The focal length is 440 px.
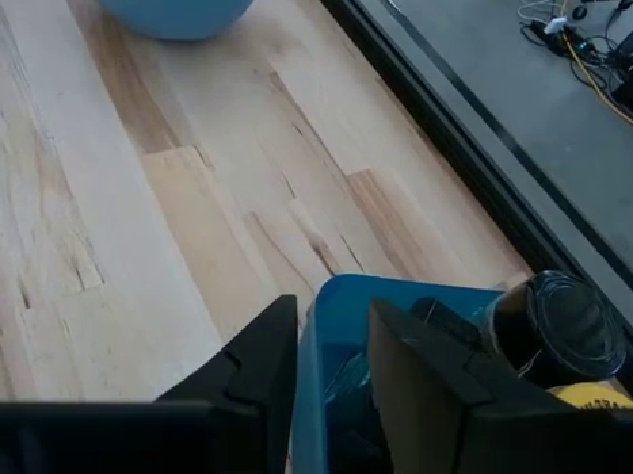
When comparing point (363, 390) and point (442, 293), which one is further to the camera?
point (442, 293)

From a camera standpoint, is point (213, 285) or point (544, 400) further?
point (213, 285)

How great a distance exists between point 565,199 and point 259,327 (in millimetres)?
2091

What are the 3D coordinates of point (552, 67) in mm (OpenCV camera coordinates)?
(1280, -927, 2469)

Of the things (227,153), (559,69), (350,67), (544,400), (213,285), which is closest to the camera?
(544,400)

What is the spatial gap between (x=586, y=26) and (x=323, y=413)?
3394 millimetres

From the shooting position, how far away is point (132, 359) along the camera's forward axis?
21.6 cm

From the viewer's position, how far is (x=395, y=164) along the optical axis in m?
0.348

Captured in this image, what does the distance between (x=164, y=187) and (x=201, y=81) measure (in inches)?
4.11

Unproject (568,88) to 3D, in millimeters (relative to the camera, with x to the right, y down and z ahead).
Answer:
(1325, -783, 2394)

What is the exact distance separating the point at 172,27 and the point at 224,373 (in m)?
0.308

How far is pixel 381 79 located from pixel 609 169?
2.142 metres

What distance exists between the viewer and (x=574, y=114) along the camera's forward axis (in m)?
2.271

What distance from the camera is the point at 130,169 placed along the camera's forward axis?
27.3 cm

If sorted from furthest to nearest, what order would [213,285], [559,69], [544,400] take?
[559,69], [213,285], [544,400]

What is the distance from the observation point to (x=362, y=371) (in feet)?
0.621

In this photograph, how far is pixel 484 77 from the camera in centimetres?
221.0

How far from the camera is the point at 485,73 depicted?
223.0cm

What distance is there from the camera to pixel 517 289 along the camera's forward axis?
0.182 metres

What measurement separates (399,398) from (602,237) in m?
2.072

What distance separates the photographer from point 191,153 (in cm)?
29.4

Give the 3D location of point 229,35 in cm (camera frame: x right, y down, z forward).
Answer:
(-7.4, -17.0, 36.9)

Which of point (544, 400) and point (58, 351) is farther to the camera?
point (58, 351)
